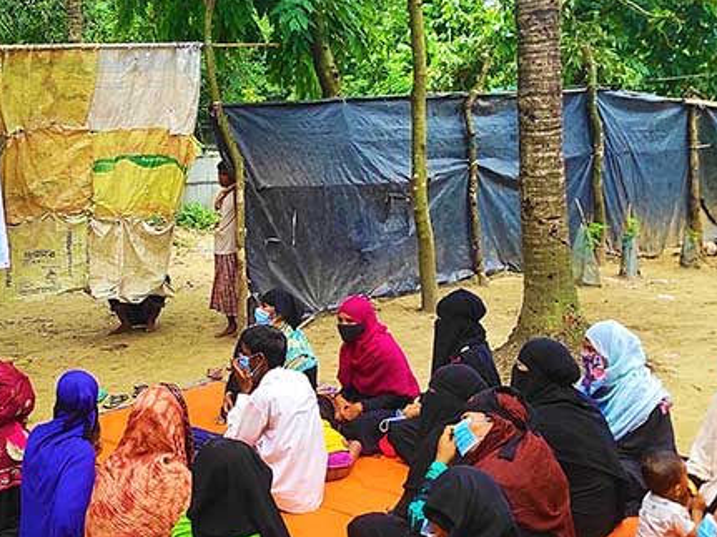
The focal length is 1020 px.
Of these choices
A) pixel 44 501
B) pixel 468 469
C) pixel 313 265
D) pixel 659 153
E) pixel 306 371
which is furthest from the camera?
pixel 659 153

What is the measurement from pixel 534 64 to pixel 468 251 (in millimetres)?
3865

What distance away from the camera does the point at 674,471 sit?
425cm

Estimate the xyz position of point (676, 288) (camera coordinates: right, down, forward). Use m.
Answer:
(3.03, 0.19, 10.12)

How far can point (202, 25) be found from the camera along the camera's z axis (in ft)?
27.0

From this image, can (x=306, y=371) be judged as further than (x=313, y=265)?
No

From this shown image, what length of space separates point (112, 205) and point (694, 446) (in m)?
4.47

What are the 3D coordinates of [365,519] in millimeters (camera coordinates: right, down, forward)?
(21, 952, 3907)

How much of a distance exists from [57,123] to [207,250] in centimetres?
700

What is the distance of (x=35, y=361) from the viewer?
7.48 metres

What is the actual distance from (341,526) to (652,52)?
990 centimetres

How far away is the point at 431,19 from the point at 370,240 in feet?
17.2

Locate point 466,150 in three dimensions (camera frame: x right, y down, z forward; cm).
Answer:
(103, -114, 993)

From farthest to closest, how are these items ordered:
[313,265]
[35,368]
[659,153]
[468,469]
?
[659,153] → [313,265] → [35,368] → [468,469]

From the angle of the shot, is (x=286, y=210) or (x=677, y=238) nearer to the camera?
(x=286, y=210)

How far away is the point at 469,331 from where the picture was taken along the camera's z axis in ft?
17.5

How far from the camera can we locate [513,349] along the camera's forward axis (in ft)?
21.8

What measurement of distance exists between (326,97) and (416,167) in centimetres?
99

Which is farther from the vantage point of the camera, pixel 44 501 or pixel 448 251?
pixel 448 251

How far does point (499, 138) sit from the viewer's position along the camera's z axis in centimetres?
1025

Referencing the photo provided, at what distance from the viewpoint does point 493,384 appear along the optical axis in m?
4.88

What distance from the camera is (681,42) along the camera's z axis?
41.1ft

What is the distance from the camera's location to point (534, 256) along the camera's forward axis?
6.45m
